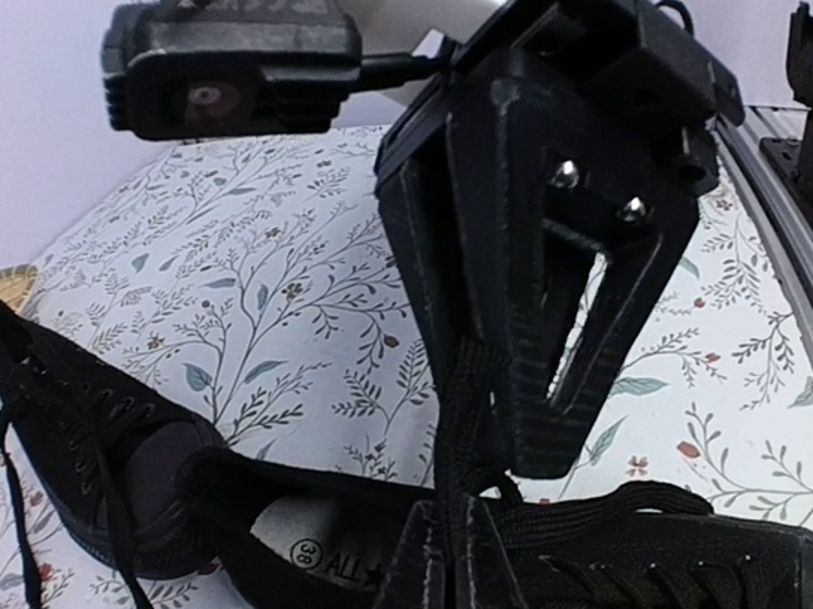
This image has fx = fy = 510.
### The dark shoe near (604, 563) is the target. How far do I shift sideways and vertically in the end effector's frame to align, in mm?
Right 45 mm / down 46 mm.

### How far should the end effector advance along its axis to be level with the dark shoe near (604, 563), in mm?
Roughly 14 mm.

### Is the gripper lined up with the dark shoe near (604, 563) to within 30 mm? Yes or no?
No.

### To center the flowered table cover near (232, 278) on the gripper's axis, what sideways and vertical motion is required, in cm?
Left 16 cm / down 8 cm.

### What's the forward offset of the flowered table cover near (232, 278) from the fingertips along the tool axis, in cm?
Roughly 26 cm.

